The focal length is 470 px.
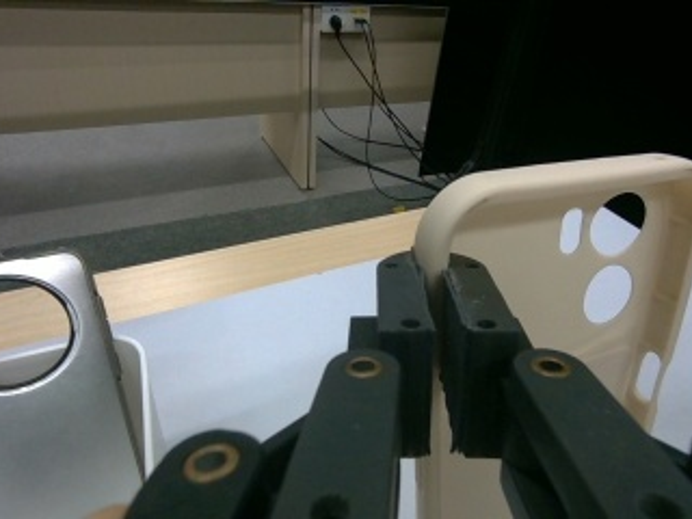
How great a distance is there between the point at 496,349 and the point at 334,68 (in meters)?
1.705

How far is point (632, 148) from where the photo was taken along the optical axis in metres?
1.082

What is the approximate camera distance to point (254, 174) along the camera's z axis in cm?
198.1

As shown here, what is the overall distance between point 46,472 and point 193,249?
4.518 ft

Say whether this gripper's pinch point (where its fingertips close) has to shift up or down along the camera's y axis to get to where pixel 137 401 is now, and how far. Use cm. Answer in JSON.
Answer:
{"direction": "down", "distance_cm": 6.7}

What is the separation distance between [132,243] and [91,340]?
146.0cm

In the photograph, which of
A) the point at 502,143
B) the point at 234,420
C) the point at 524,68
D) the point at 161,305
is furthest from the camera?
the point at 502,143

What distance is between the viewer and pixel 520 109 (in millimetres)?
1370

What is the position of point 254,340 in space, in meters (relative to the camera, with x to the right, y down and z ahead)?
(-0.073, 0.065, 0.385)

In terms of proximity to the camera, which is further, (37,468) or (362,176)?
(362,176)

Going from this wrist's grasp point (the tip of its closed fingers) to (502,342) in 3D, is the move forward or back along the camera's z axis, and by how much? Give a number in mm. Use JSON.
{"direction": "back", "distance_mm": 45}

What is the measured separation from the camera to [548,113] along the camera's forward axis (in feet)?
4.277

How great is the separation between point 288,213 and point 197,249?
35.5cm

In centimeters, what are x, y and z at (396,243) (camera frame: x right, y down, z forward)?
(5.9, -1.9, 53.8)

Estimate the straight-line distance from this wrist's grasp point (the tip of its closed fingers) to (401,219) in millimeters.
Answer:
471

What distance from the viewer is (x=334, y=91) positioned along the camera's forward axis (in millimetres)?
1690

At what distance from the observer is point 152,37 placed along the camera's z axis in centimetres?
141.0

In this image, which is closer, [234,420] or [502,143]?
[234,420]

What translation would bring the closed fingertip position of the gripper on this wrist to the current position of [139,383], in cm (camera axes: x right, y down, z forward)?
(-12.6, 5.7, 14.1)

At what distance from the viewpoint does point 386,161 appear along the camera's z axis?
2122 mm

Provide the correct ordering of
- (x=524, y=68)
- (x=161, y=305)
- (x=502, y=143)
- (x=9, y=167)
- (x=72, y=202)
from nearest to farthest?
(x=161, y=305) < (x=524, y=68) < (x=502, y=143) < (x=72, y=202) < (x=9, y=167)

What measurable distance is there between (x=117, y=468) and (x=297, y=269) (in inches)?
10.56

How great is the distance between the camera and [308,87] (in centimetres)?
163.7

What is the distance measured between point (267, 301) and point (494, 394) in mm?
363

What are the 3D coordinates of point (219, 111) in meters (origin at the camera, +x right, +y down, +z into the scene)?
(-0.418, -0.495, 1.609)

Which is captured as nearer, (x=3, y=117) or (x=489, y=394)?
(x=489, y=394)

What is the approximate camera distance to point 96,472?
24.9 cm
